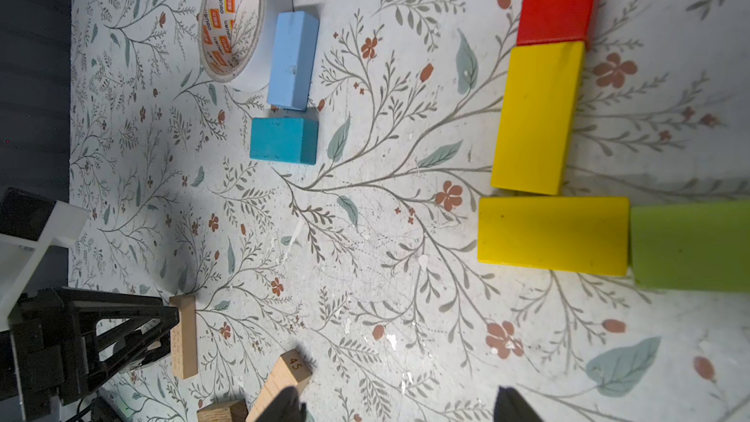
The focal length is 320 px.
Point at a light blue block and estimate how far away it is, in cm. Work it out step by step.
Pixel: (297, 26)
Endpoints: (272, 57), (313, 63)
Size in the image = √((313 − 272)² + (63 − 57)²) = 41 px
True size ≈ 3.1 cm
Distance from the camera = focal length × true size ÷ size in the image = 320 × 3.1 ÷ 41 = 24.2 cm
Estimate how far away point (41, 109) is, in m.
0.538
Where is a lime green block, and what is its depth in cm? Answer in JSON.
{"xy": [731, 251], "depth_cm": 11.5}
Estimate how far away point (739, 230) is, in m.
0.113
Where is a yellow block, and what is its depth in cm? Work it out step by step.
Pixel: (545, 68)
Endpoints: (502, 108), (572, 119)
Size in the image = √((572 − 502)² + (119 − 108)²) = 71 px
True size ≈ 3.1 cm
Distance from the camera = focal length × true size ÷ size in the image = 320 × 3.1 ÷ 71 = 14.0 cm
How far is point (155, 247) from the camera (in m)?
0.389
